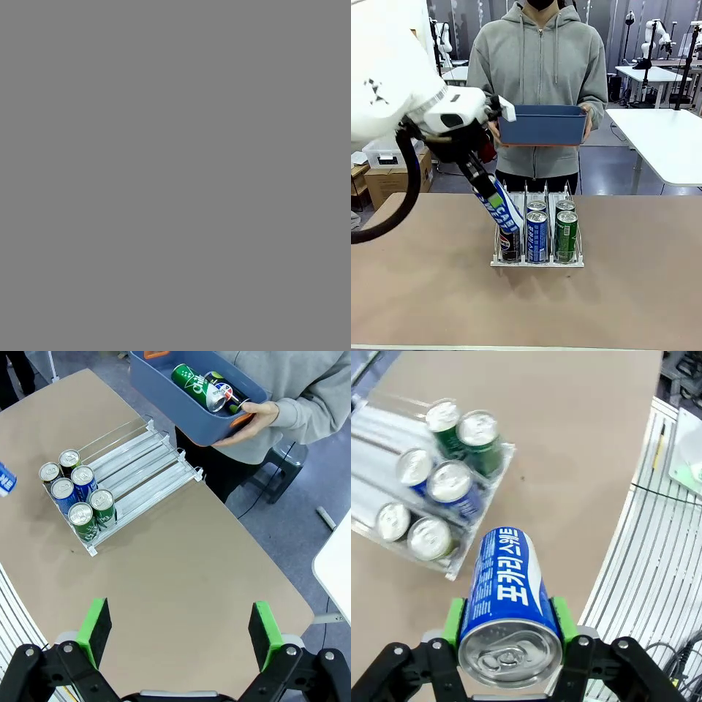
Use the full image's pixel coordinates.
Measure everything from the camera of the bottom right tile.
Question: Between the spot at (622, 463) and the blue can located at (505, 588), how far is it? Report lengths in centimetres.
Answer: 41.7 centimetres

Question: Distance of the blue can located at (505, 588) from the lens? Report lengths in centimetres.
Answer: 12.5 centimetres

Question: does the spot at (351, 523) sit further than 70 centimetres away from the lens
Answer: no

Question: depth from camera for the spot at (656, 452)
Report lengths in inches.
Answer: 24.5 inches

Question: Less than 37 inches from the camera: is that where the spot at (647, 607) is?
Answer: yes

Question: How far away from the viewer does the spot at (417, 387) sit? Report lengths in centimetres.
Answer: 47.1 centimetres

